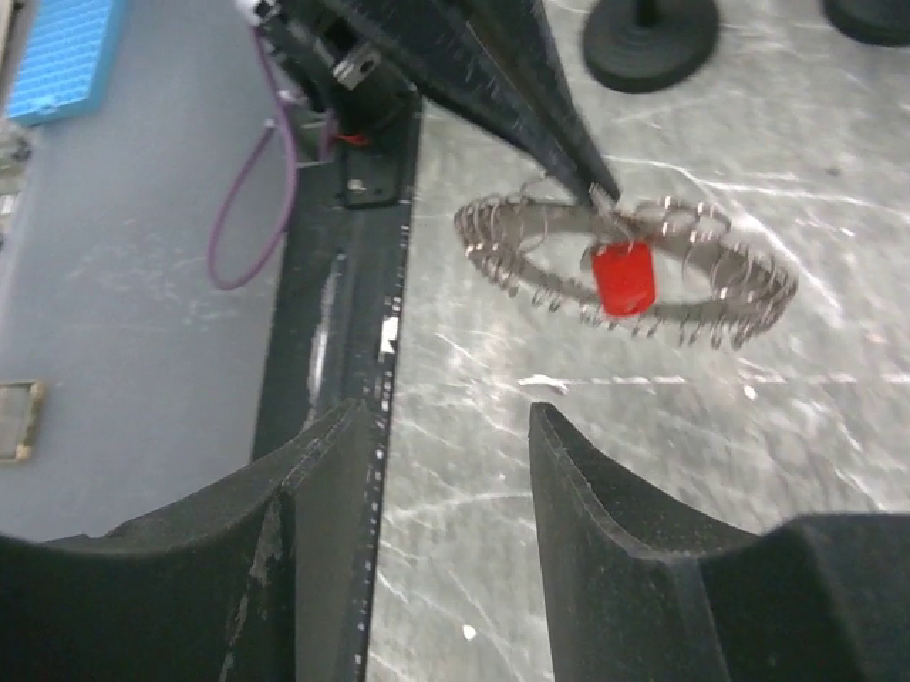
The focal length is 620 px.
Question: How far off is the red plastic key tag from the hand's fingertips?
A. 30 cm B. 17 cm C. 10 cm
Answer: C

